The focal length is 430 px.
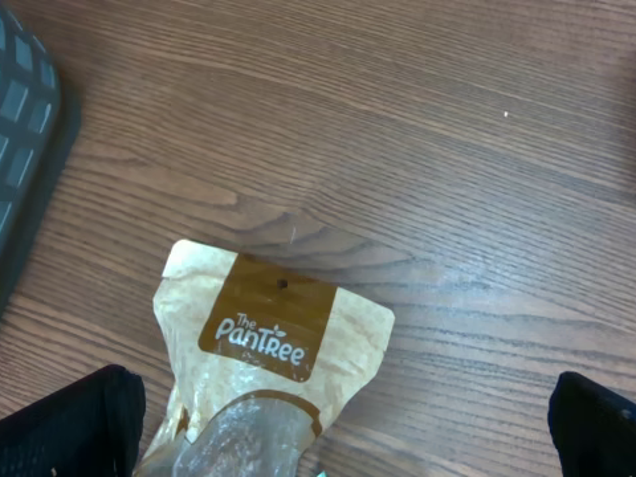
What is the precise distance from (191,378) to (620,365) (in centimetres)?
27.4

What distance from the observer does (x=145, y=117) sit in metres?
0.33

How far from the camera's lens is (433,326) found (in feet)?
0.94

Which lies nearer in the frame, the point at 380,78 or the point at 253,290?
the point at 253,290

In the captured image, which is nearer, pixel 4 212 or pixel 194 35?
pixel 4 212

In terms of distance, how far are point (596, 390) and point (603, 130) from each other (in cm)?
28.0

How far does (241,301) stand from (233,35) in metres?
0.20

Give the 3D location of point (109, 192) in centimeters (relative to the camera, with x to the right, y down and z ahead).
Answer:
(-15.3, -3.4, 32.4)

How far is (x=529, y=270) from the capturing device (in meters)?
0.28

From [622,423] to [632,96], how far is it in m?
0.31

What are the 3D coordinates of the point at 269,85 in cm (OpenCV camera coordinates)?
(-3.5, -11.4, 32.2)

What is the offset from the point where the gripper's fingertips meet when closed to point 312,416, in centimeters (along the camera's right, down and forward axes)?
(-0.8, 6.9, 15.4)

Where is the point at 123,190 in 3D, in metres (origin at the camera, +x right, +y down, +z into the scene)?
(-0.142, -0.035, 0.323)

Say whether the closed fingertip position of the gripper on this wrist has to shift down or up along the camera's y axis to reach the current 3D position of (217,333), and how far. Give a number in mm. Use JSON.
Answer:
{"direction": "down", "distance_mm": 21}

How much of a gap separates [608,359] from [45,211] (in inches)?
16.14

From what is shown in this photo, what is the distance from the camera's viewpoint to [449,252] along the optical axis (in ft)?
0.96

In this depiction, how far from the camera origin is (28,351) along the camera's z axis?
315 millimetres

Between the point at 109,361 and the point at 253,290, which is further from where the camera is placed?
the point at 109,361

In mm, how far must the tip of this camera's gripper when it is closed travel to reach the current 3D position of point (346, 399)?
186

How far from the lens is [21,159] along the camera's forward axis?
0.902ft

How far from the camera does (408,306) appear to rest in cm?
29.1

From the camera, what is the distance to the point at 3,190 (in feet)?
0.88

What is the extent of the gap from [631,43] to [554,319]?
0.686 feet

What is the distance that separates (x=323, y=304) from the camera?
0.27 metres

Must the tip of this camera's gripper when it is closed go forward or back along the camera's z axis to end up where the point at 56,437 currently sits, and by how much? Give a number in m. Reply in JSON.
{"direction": "back", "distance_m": 0.021}
